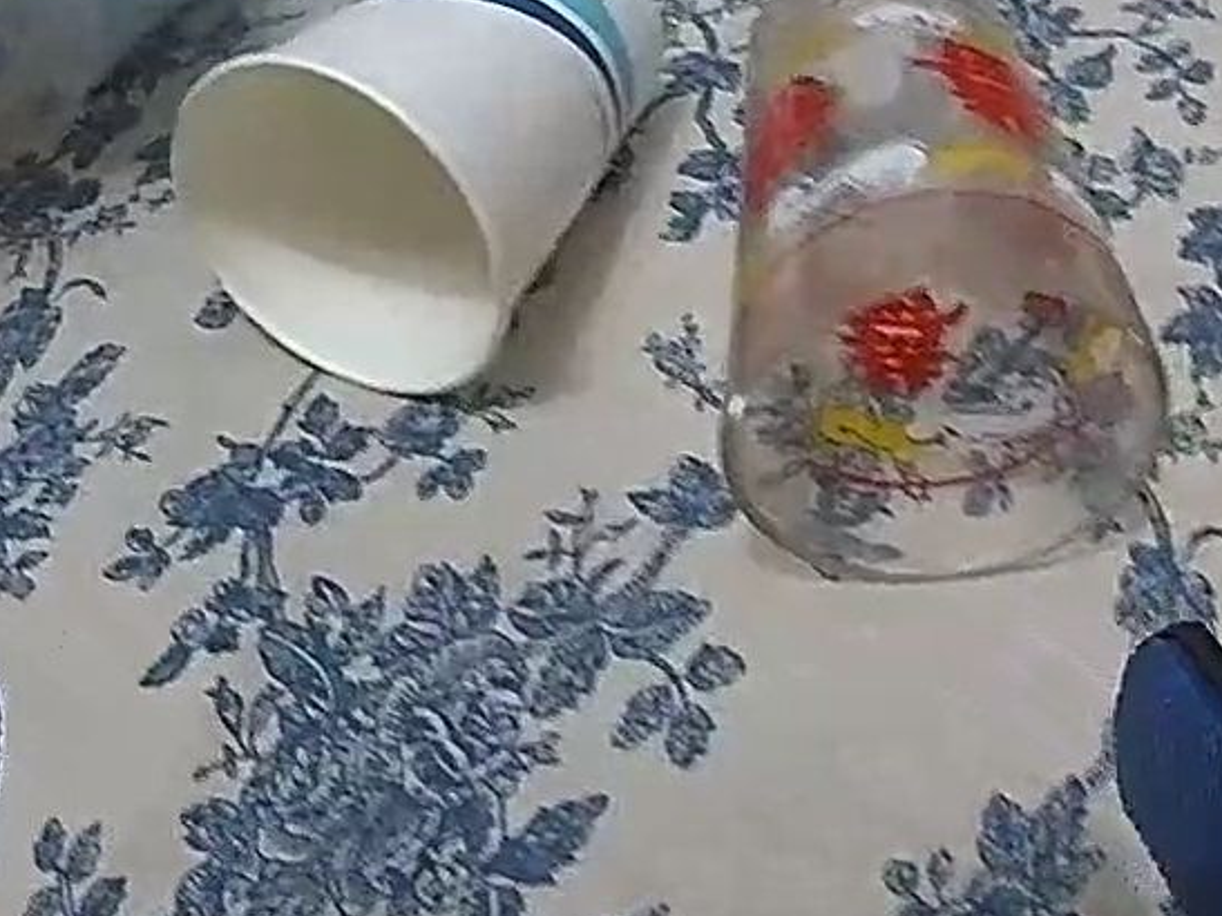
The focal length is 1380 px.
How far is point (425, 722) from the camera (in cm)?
20.7
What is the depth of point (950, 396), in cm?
22.6
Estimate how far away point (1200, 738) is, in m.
0.10
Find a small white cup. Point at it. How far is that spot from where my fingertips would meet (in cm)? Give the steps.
Where the fingertips would meet: at (565, 636), depth ≈ 12.9 cm
Small white cup: at (383, 177), depth ≈ 23.3 cm
Forward = object depth - fingertip depth = 23.3 - 12.9 = 10.4 cm
Right of the fingertips ≈ -3.0 cm
Down from the fingertips ≈ -5.0 cm
Total distance = √(forward² + right² + down²) = √(10.4² + (-3.0)² + (-5.0)²) = 11.9 cm
